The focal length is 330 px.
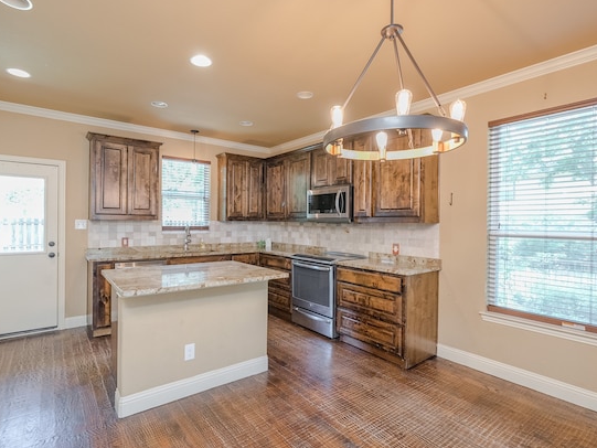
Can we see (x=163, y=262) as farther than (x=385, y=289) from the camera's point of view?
Yes

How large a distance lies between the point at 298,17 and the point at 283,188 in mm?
3171

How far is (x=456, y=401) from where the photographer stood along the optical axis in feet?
8.80

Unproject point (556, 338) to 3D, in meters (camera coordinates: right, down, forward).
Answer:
(2.08, 0.92, 2.78)

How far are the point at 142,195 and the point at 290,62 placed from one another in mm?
2757

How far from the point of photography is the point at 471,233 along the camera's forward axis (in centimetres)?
328

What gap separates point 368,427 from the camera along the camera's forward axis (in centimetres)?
230

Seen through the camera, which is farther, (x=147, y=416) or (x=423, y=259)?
(x=423, y=259)

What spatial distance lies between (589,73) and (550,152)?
61cm

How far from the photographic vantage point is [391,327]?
3.30 metres

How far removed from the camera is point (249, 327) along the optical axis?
9.73ft

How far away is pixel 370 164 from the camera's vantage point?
383 centimetres

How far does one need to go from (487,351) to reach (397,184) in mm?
1802

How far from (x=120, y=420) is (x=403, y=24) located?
3.31 metres

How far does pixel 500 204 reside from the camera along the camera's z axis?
3129 millimetres

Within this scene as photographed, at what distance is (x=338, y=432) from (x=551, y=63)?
3255 millimetres

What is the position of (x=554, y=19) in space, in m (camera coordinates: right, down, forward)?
(1.63, -1.31, 2.19)

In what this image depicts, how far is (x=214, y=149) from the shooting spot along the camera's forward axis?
17.6 ft

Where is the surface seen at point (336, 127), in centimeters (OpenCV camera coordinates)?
(21, -54, 186)

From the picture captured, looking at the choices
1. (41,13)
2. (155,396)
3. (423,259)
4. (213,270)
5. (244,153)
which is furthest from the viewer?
(244,153)

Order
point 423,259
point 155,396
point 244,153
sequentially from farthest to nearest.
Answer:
point 244,153
point 423,259
point 155,396

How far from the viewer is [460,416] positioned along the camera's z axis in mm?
2475

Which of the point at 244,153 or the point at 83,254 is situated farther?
the point at 244,153
